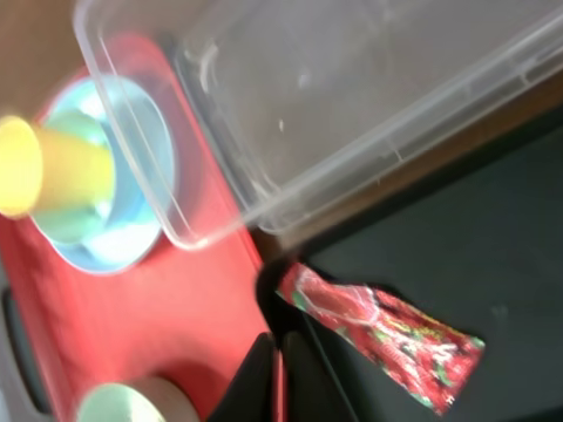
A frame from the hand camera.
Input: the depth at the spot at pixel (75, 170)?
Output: The z-distance from the camera to the spot at pixel (75, 170) is 12.0 inches.
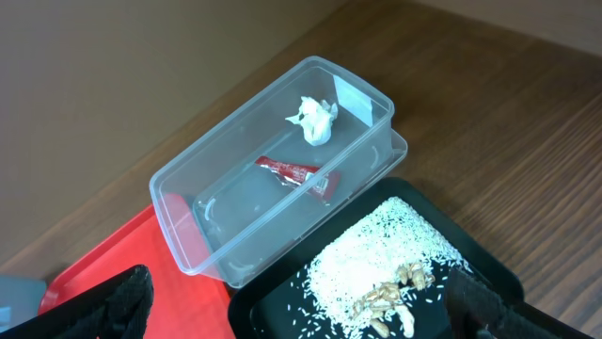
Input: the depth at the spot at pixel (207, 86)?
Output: The z-distance from the camera to the spot at pixel (207, 86) is 25.1 inches.
